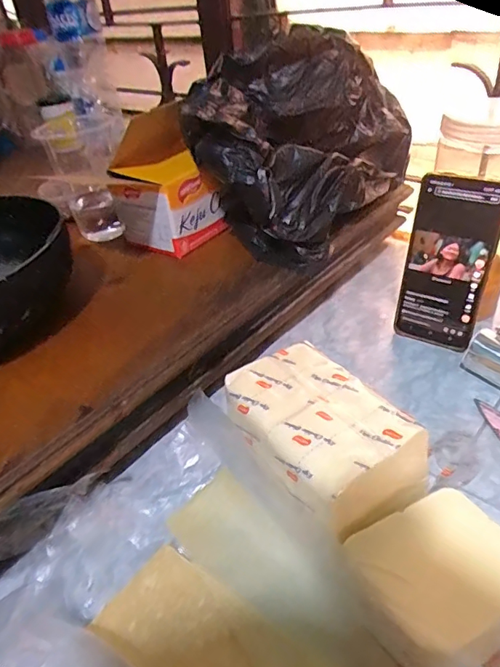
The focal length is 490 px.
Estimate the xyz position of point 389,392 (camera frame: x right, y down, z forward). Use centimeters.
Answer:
(13.3, 5.6, 46.2)

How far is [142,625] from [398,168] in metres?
0.548

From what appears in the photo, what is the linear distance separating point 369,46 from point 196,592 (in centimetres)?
69.5

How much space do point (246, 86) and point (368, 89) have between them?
0.489ft

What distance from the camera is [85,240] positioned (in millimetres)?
607

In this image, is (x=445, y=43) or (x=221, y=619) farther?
(x=445, y=43)

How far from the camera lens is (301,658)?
0.279 meters

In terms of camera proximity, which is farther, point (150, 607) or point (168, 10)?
point (168, 10)

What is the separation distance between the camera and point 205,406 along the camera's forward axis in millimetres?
416

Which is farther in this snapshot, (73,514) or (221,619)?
(73,514)

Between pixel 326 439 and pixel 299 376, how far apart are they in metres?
0.068

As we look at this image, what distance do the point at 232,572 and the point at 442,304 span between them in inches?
12.63

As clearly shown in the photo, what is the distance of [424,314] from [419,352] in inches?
1.52

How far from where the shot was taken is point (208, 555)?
0.343m

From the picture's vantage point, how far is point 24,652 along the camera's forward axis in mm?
253

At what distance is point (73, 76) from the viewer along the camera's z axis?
0.866 m

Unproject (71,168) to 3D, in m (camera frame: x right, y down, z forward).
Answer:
(-0.235, -0.216, 0.639)

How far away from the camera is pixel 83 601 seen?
0.323 meters

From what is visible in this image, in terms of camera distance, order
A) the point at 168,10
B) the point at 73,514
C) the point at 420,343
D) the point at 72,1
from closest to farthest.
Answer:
1. the point at 73,514
2. the point at 420,343
3. the point at 72,1
4. the point at 168,10

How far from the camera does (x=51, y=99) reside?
33.52 inches

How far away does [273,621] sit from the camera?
11.78 inches

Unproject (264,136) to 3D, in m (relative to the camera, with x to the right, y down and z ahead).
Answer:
(0.015, -0.215, 0.528)

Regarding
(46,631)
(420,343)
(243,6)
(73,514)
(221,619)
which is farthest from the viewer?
(243,6)
